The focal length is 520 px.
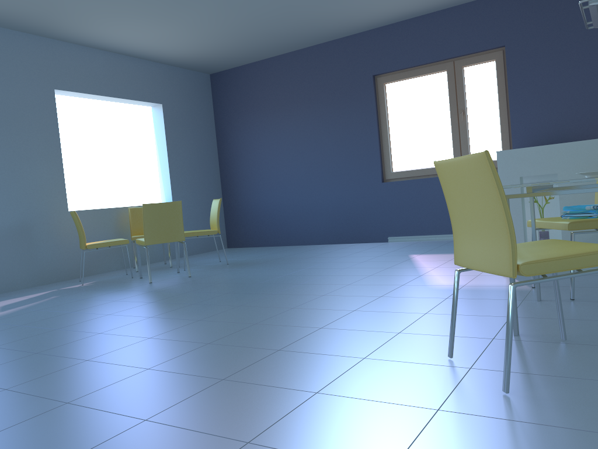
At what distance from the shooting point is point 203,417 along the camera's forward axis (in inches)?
60.0

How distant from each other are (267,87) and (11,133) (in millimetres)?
3171

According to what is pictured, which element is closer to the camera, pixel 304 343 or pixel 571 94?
pixel 304 343

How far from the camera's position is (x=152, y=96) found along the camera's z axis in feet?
21.2

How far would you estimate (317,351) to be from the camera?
2.07 metres

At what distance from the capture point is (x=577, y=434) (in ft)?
4.01

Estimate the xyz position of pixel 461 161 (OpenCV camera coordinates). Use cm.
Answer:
(49, -19, 157)

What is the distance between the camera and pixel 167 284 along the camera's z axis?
14.4ft

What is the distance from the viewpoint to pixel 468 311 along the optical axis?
2.48 m

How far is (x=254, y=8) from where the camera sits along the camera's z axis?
16.6 feet

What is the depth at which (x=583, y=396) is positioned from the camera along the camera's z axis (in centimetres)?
143

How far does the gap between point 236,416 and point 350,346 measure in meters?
0.70

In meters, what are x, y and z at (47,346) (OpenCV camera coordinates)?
(-1.25, 0.61, 2.58)

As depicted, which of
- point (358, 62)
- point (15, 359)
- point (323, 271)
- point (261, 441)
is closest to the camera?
point (261, 441)

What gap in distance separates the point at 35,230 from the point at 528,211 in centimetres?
446

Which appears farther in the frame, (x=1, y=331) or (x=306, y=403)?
(x=1, y=331)

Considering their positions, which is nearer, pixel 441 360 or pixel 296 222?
pixel 441 360

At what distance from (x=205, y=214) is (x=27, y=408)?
5.49 meters

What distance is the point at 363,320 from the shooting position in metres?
2.50

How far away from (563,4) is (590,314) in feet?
12.9

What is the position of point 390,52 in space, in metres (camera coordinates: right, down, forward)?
(1.05, -1.97, 5.94)

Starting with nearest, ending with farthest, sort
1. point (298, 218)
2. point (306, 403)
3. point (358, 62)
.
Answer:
point (306, 403)
point (358, 62)
point (298, 218)

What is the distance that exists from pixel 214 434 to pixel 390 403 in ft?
1.66
